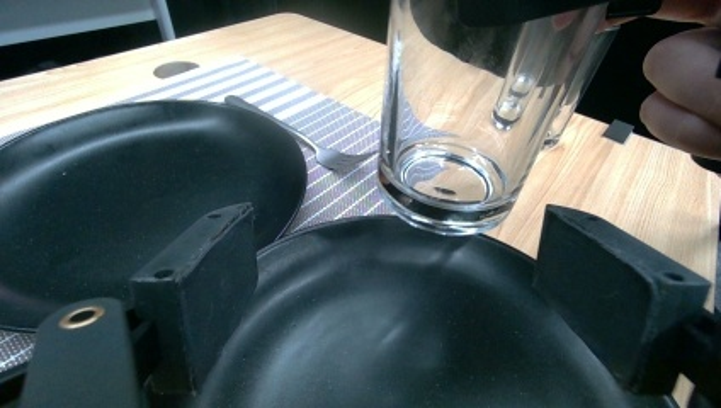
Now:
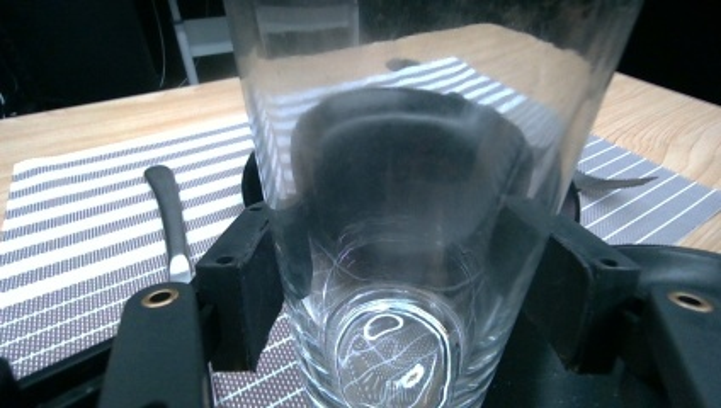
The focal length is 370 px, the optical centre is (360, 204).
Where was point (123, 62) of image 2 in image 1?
out of view
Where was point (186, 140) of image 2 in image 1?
out of view
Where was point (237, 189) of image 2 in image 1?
out of view
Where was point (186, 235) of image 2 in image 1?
out of view
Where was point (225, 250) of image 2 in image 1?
on the gripper
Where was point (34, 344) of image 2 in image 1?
out of view
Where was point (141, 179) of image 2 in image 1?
out of view
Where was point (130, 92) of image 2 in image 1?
out of view
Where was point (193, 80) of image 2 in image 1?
out of view
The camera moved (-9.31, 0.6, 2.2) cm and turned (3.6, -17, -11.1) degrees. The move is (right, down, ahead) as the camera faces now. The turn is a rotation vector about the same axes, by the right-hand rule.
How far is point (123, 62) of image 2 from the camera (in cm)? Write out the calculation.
Same point in image 1: out of view, so can't triangulate
Depth ~ 133.5 cm
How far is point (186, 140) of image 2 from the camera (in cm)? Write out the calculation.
Same point in image 1: out of view, so can't triangulate
Depth ~ 31.4 cm
